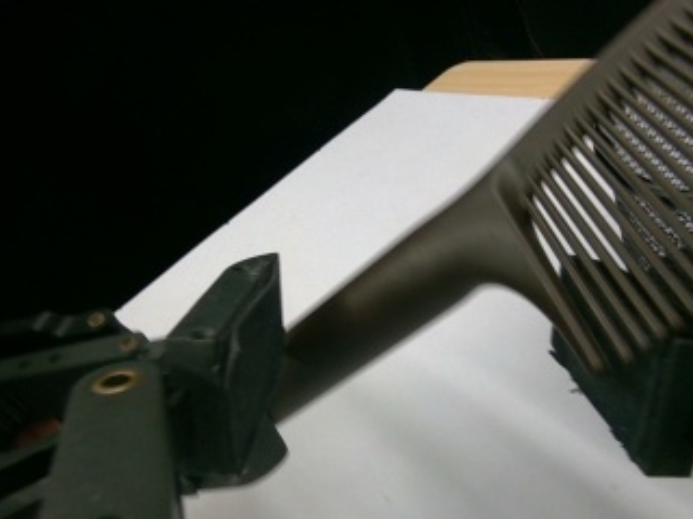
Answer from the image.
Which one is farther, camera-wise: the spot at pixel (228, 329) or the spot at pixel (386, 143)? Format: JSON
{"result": "spot at pixel (386, 143)"}

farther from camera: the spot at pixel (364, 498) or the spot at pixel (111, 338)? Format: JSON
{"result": "spot at pixel (364, 498)"}

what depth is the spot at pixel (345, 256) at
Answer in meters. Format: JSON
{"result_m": 0.346}

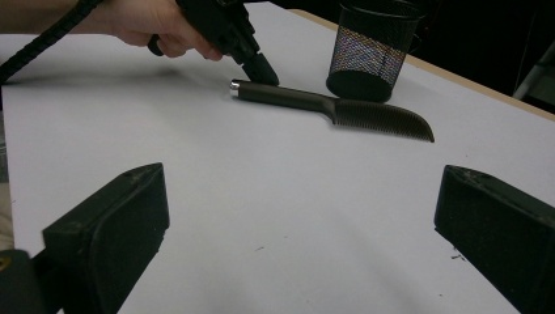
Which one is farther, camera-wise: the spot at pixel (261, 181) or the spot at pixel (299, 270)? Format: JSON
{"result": "spot at pixel (261, 181)"}

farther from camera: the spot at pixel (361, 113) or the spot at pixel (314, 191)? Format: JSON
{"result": "spot at pixel (361, 113)"}

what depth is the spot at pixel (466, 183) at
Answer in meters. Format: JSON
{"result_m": 0.079}

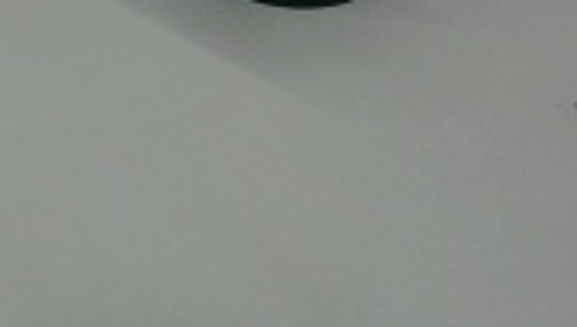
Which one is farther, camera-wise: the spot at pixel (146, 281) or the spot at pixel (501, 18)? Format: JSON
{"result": "spot at pixel (501, 18)"}

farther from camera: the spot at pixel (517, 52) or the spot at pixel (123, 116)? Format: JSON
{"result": "spot at pixel (517, 52)"}

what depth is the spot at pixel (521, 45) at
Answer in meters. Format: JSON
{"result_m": 0.331}

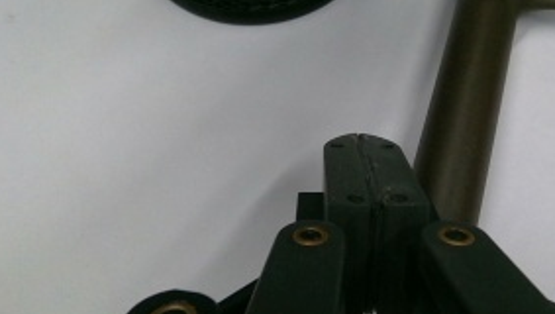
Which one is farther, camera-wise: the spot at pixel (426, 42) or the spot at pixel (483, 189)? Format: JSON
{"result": "spot at pixel (426, 42)"}

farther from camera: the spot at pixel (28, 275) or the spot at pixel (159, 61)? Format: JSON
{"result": "spot at pixel (159, 61)"}

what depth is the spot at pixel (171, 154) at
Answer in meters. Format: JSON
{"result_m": 0.129}

